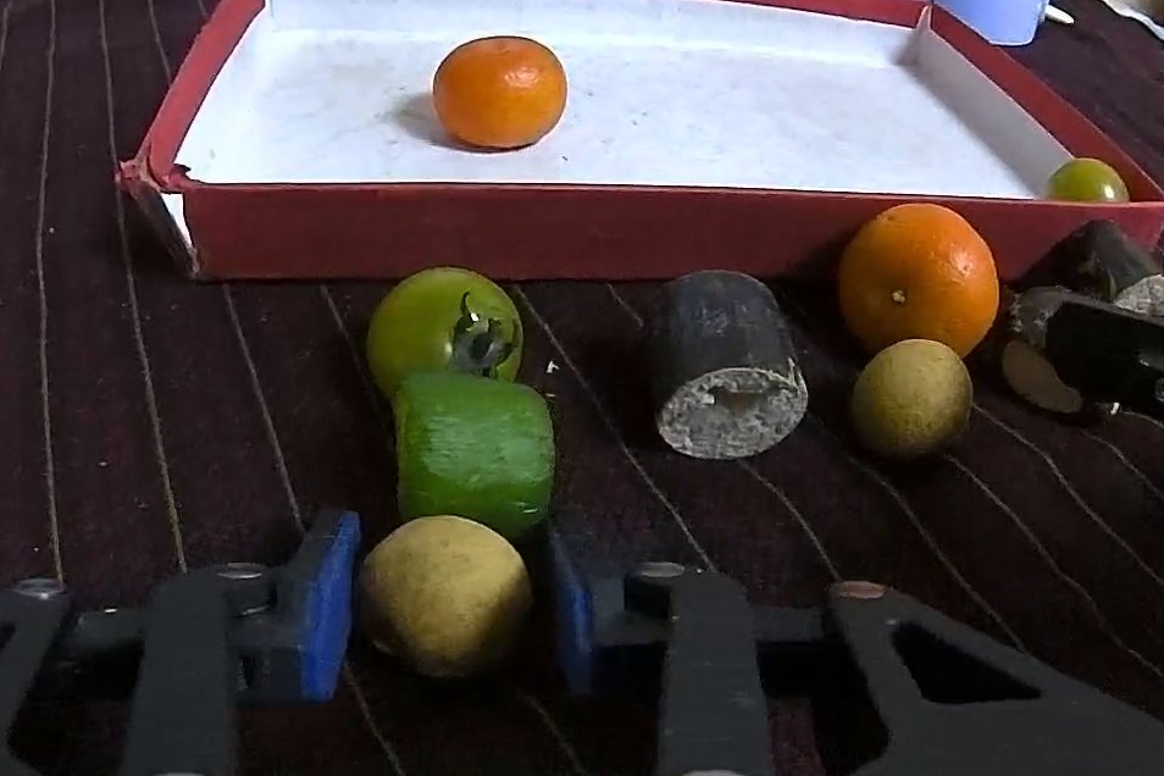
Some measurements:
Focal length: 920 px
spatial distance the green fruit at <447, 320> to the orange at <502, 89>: 0.13 meters
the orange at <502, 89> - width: 0.04 meters
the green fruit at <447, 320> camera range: 0.18 meters
